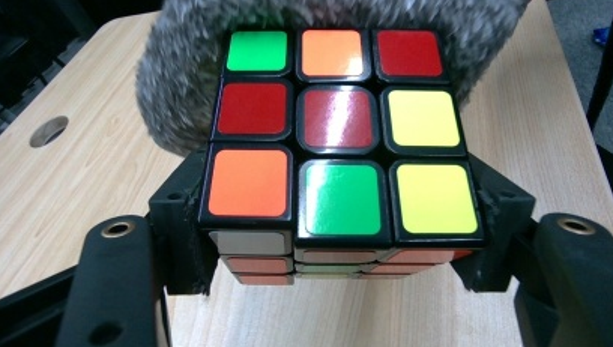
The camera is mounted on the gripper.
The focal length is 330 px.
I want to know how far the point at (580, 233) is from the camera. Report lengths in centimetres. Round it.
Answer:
7 cm.
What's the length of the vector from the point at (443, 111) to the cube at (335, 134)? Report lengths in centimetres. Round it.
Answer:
3 cm.
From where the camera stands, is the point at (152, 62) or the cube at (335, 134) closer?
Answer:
The cube at (335, 134).
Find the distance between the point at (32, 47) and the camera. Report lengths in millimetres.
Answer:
1611 mm.
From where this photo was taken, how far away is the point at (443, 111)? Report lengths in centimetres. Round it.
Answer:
8 cm.
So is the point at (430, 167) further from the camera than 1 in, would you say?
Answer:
Yes.
